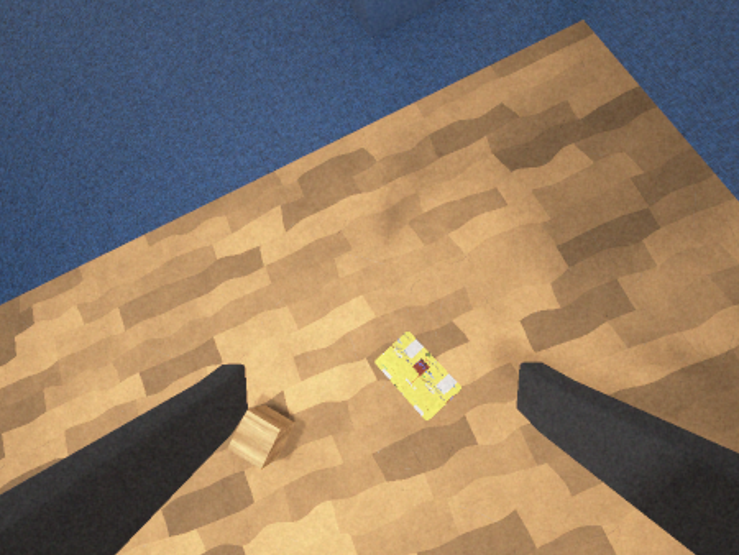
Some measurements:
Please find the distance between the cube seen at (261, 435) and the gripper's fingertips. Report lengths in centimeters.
26.8 cm
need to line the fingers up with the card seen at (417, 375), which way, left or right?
Right
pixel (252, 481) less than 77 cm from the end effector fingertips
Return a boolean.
True
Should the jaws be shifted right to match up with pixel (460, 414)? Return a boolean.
True
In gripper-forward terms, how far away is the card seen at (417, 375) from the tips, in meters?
0.229 m
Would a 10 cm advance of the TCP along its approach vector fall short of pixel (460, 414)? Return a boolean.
True
